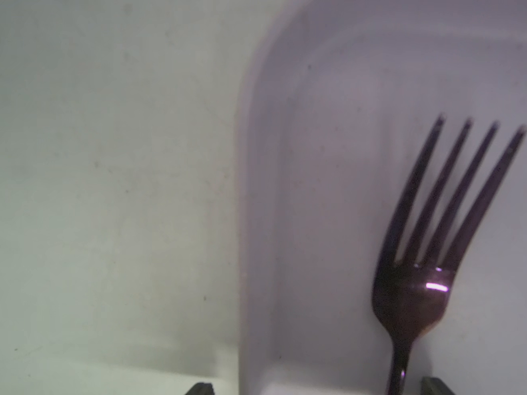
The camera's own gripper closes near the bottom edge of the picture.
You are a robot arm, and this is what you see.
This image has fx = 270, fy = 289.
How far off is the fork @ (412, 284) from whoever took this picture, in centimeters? 7.8 cm.
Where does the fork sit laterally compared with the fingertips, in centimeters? Right 3.2 cm.
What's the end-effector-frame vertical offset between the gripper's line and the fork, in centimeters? Up 4.2 cm.
